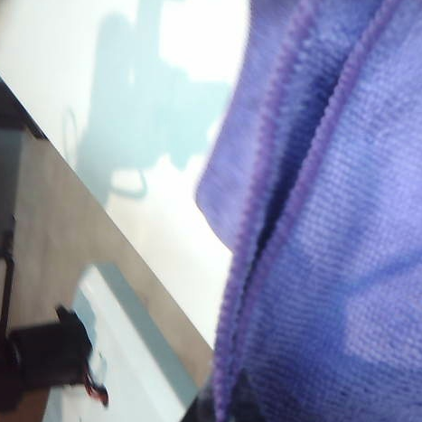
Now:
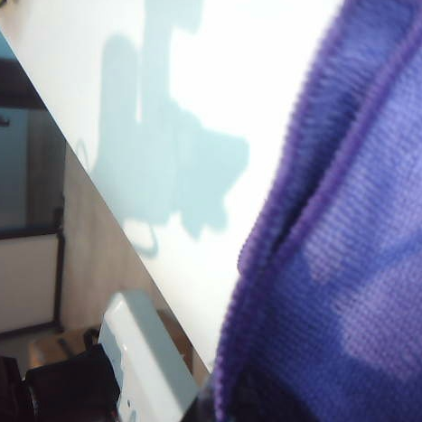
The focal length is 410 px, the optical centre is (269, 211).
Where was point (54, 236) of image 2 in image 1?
[2, 260]
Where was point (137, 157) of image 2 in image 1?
[113, 139]
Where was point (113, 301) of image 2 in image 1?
[86, 271]
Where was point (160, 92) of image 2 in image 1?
[134, 87]
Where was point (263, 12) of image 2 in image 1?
[210, 28]
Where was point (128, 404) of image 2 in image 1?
[100, 356]
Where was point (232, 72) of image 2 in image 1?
[189, 69]
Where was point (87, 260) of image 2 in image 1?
[38, 283]
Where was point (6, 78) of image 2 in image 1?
out of view
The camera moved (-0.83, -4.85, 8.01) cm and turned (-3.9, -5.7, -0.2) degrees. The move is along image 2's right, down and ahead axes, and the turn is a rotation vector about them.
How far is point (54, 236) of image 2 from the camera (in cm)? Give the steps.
Same point in image 1: (2, 260)
Lens distortion: small
With the camera's turn undone = (2, 260) rotated by (3.9, 5.7, 0.2) degrees = (58, 229)
Shift in y = 229 − 236 = -7 px, too small to triangulate
Depth by eye ≈ 314.4 cm
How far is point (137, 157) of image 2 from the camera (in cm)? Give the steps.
Same point in image 1: (113, 139)
Lens distortion: small
With the camera's turn undone = (113, 139) rotated by (3.9, 5.7, 0.2) degrees = (157, 112)
Shift in y = 112 − 157 = -45 px
Pixels from centre = 112 − 211 = -99 px
Depth = (focal length × move down − pixels from centre × move ahead) ÷ shift = (410 × (-4.85) − (-99) × 8.01) ÷ (-45) = (-1988.5 − (-792.99)) ÷ (-45) = -1195.51 ÷ (-45) = 26.6 cm
